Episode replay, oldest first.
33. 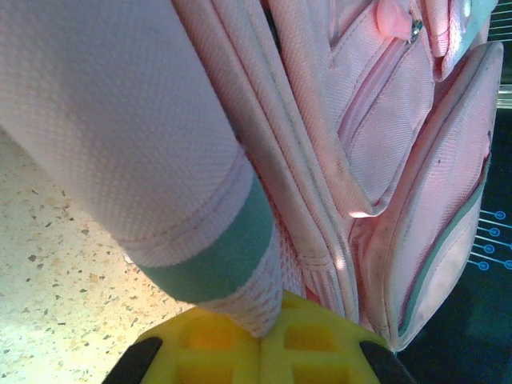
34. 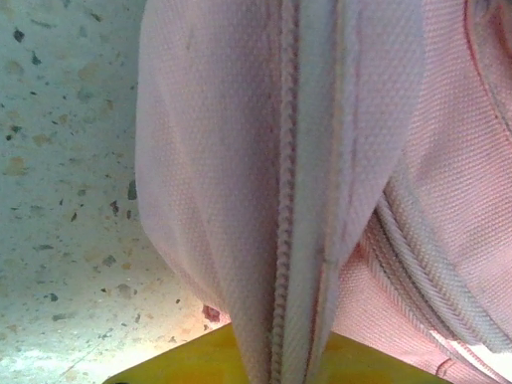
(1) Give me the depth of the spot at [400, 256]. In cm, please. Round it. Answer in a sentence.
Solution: The spot at [400, 256] sits 8cm from the camera.
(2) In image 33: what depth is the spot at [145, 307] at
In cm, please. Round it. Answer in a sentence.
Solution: From where the picture was taken, the spot at [145, 307] is about 16cm away.
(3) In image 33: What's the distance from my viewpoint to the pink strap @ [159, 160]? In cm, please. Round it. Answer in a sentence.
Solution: The estimated depth of the pink strap @ [159, 160] from the camera is 5cm.
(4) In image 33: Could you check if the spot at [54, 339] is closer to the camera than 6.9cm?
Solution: no
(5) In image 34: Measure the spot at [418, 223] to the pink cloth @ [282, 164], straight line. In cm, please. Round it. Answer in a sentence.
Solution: The pink cloth @ [282, 164] lies at a distance from the spot at [418, 223] of about 4cm.
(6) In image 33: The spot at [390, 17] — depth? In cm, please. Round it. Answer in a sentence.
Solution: The z-distance from the camera to the spot at [390, 17] is 14cm.
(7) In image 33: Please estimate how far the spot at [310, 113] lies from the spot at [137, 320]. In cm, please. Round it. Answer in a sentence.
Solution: The distance separating the spot at [310, 113] and the spot at [137, 320] is roughly 13cm.
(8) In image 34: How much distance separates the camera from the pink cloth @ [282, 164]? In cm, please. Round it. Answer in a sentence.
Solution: The distance between the lens and the pink cloth @ [282, 164] is 6cm.
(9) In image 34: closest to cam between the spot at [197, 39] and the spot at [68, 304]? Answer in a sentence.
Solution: Of the spot at [68, 304] and the spot at [197, 39], the one nearer the lens is the spot at [197, 39].
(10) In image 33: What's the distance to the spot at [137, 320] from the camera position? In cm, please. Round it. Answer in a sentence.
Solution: The distance between the camera and the spot at [137, 320] comes out to 16cm.
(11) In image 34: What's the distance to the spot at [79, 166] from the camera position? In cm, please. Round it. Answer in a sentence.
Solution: Along the camera's viewing axis, the spot at [79, 166] is 9cm out.
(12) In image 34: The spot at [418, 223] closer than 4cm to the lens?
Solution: no
